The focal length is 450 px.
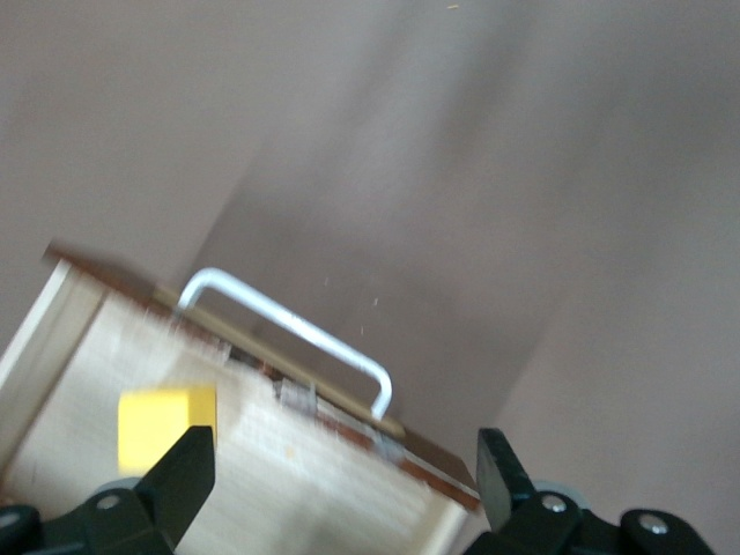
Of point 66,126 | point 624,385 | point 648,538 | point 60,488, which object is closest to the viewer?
point 648,538

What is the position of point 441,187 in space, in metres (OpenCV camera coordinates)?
(0.069, -0.097, 0.460)

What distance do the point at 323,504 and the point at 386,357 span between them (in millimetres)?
157

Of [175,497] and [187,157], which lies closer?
[175,497]

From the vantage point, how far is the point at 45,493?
0.362 meters

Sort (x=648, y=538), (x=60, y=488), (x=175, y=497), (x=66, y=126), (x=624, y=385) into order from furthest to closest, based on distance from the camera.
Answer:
(x=66, y=126) → (x=624, y=385) → (x=60, y=488) → (x=175, y=497) → (x=648, y=538)

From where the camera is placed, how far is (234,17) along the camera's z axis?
18.67 inches

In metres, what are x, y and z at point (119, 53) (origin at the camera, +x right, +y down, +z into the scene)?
(-0.275, -0.247, 0.480)

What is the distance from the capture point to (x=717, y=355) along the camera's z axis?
0.443 metres

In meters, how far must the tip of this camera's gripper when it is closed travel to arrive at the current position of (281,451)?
0.209

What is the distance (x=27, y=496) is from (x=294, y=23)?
1.646 feet

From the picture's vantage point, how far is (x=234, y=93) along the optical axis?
47.3 cm

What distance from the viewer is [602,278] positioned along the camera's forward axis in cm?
45.0

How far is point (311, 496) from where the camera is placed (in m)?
0.349

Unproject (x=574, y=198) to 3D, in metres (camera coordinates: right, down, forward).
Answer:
(0.203, -0.085, 0.452)

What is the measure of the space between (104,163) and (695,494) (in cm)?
70.0

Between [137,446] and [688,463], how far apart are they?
500 mm

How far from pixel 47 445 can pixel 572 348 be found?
0.480 metres

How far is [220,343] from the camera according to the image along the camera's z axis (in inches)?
11.50

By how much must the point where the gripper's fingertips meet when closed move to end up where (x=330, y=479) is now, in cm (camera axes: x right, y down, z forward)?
(-2.4, 9.1, 18.3)

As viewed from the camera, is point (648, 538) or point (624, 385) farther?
point (624, 385)

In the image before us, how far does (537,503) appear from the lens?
10.6 centimetres

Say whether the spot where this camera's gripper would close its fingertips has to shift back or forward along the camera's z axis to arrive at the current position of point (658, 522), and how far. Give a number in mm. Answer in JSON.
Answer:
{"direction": "back", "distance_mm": 70}

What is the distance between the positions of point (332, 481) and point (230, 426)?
0.091m

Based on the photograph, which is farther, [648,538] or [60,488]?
[60,488]

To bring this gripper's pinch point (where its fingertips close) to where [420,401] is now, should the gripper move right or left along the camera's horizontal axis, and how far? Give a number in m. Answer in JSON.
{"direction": "right", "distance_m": 0.058}

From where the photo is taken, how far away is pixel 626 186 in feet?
1.474
